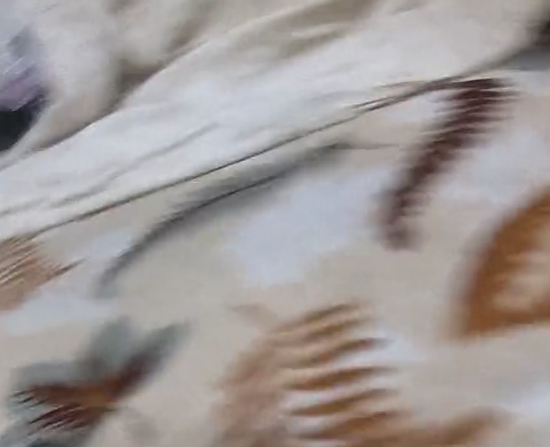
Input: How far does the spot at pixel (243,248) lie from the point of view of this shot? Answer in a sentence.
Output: The spot at pixel (243,248) has a depth from the camera of 14.8in.
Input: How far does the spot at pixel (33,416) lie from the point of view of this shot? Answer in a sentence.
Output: The spot at pixel (33,416) has a depth from the camera of 12.4in.
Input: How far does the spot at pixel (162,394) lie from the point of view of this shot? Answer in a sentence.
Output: The spot at pixel (162,394) has a depth from the camera of 11.7in.
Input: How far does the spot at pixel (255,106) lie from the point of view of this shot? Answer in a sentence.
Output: The spot at pixel (255,106) has a depth from the camera of 18.9in.
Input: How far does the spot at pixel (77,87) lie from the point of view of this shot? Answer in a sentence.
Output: The spot at pixel (77,87) has a depth from the camera of 21.2in.
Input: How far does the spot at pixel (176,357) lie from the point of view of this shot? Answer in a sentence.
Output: The spot at pixel (176,357) has a depth from the camera of 12.6in.
